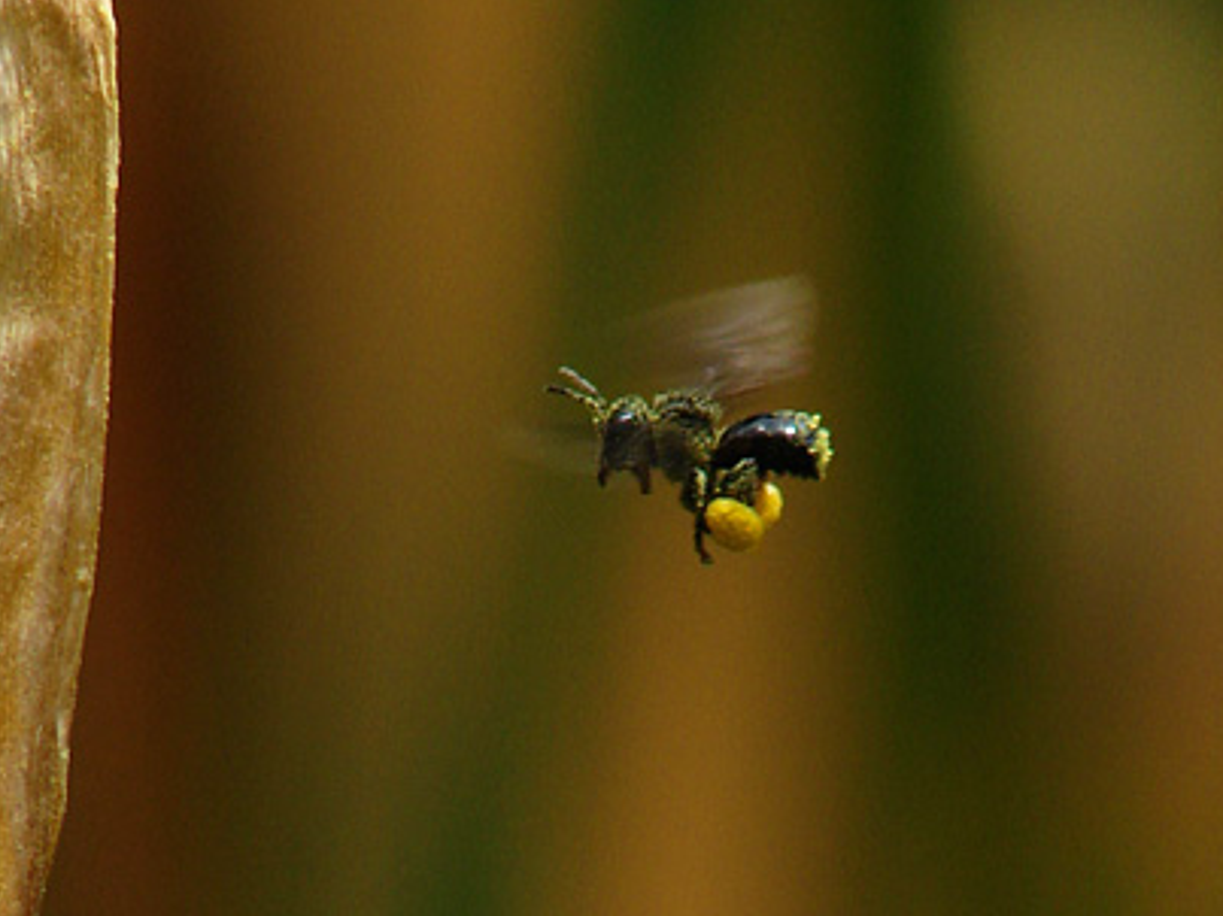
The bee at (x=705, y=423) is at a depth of 16.7 centimetres.
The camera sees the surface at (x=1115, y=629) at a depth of 17.9 centimetres.
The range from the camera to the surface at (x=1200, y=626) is 17.9 centimetres.
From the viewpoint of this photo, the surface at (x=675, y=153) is 17.8 centimetres away.
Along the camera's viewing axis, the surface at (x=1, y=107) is 13.8 centimetres out.
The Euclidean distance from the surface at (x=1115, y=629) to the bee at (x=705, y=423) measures 2.3 centimetres.
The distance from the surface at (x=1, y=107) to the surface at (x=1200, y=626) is 6.4 centimetres.
